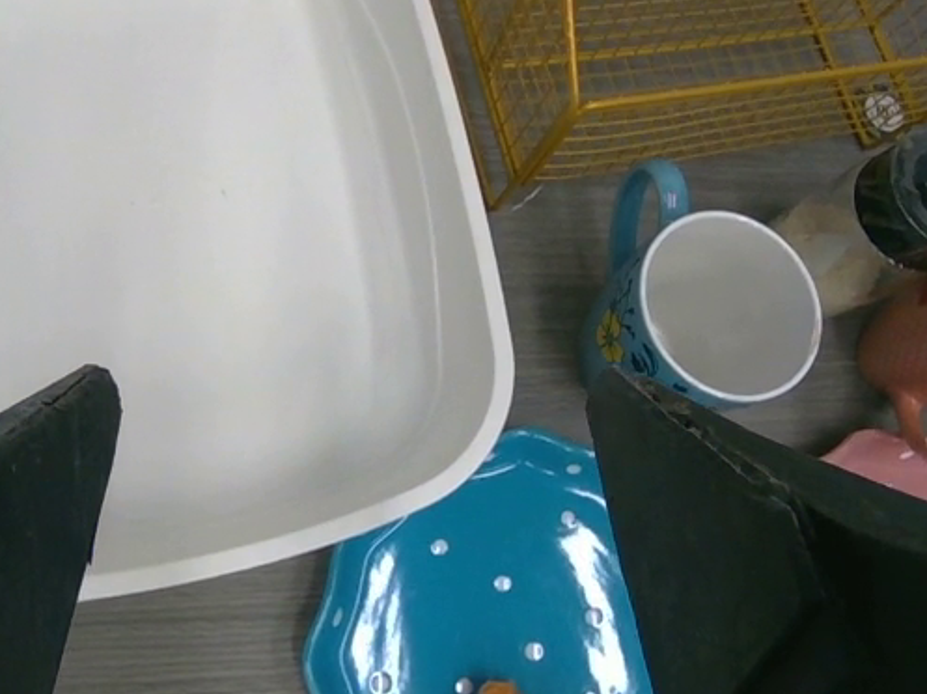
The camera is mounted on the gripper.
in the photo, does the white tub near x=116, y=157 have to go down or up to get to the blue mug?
down
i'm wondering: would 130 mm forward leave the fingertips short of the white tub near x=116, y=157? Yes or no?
yes
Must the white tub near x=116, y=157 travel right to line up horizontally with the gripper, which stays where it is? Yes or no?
yes
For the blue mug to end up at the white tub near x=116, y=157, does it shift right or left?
left
